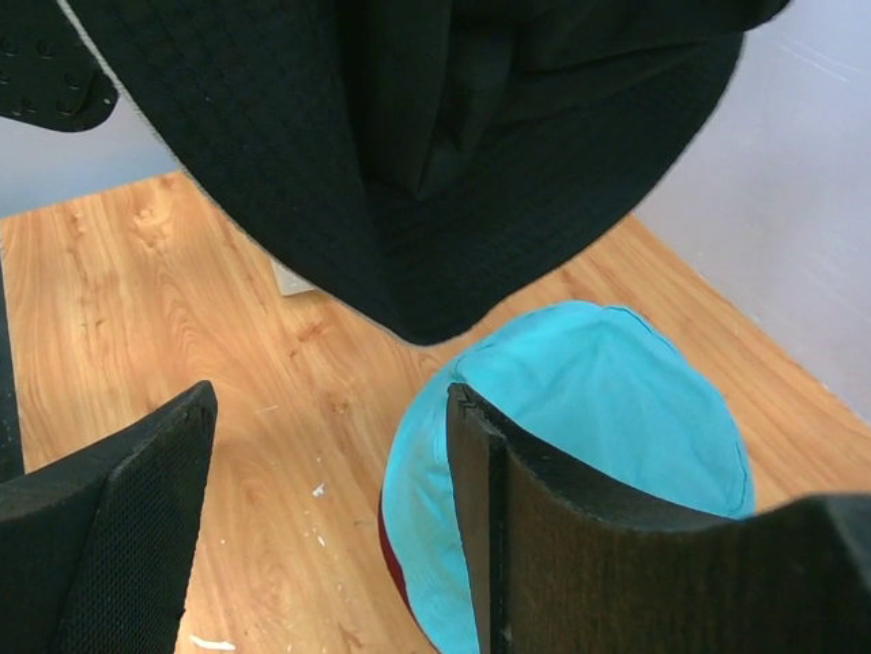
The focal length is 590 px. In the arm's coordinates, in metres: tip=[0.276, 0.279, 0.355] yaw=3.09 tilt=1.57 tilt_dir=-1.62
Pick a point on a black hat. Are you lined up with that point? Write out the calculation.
Black hat: at (422, 139)
Where the gripper would land if it went straight down: (331, 400)
Error right in the picture ≈ 0.018 m
Error up in the picture ≈ 0.031 m
Picture right, in the arm's axes = (cos(yaw), sin(yaw)) = (cos(3.09), sin(3.09)) = (-0.999, 0.052)
Picture up, in the arm's axes = (-sin(yaw), cos(yaw)) = (-0.052, -0.999)
Move = error right * picture right + error up * picture up = 0.018 * (-0.999, 0.052) + 0.031 * (-0.052, -0.999) = (-0.020, -0.030) m
Target = tip + move = (0.276, 0.279) + (-0.020, -0.030) = (0.256, 0.249) m
Length of the move = sqrt((-0.020)^2 + (-0.030)^2) = 0.036 m
Lined up (within 0.02 m)? 0.036 >= 0.02, so no
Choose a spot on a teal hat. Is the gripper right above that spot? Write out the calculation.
Teal hat: at (574, 368)
Where the gripper would land if it went straight down: (331, 400)
Error right in the picture ≈ 0.116 m
Error up in the picture ≈ 0.086 m
Picture right, in the arm's axes = (cos(yaw), sin(yaw)) = (cos(3.09), sin(3.09)) = (-0.999, 0.052)
Picture up, in the arm's axes = (-sin(yaw), cos(yaw)) = (-0.052, -0.999)
Move = error right * picture right + error up * picture up = 0.116 * (-0.999, 0.052) + 0.086 * (-0.052, -0.999) = (-0.120, -0.080) m
Target = tip + move = (0.276, 0.279) + (-0.120, -0.080) = (0.156, 0.199) m
Length of the move = sqrt((-0.120)^2 + (-0.080)^2) = 0.144 m
Lined up (within 0.02 m)? 0.144 >= 0.02, so no
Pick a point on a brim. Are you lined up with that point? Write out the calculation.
Brim: at (222, 67)
Where the gripper would land if it went straight down: (331, 400)
Error right in the picture ≈ -0.018 m
Error up in the picture ≈ 0.010 m
Picture right, in the arm's axes = (cos(yaw), sin(yaw)) = (cos(3.09), sin(3.09)) = (-0.999, 0.052)
Picture up, in the arm's axes = (-sin(yaw), cos(yaw)) = (-0.052, -0.999)
Move = error right * picture right + error up * picture up = -0.018 * (-0.999, 0.052) + 0.010 * (-0.052, -0.999) = (0.017, -0.011) m
Target = tip + move = (0.276, 0.279) + (0.017, -0.011) = (0.293, 0.268) m
Length of the move = sqrt(0.017^2 + (-0.011)^2) = 0.02025 m
Lined up (within 0.02 m)? 0.02025 >= 0.02, so no
